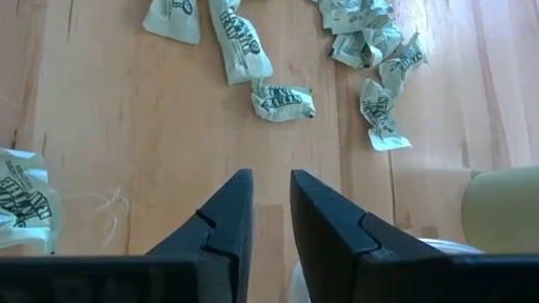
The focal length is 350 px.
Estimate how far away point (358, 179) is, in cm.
23.1
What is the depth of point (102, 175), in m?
0.170
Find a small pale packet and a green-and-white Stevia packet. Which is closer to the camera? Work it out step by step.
Small pale packet: at (3, 173), depth ≈ 14.8 cm
Green-and-white Stevia packet: at (387, 140), depth ≈ 23.5 cm
Compare the depths: 14.8 < 23.5
Closer to the camera: small pale packet
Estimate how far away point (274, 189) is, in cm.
20.6
